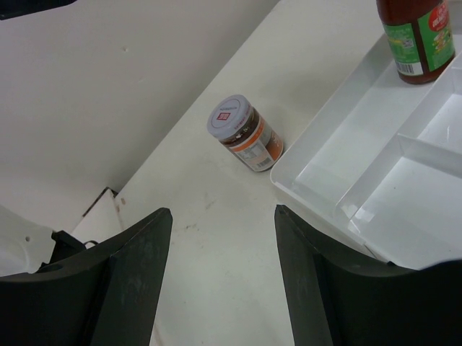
Determine whether the gripper is lined up with the white-capped jar near (234,122) to a tolerance of 2 inches. (yes/no)
No
Measured only along the gripper's pointing direction, how far away from the fingertips is the white-capped jar near (234,122)? Round it.
Roughly 7 inches ahead of the tips.
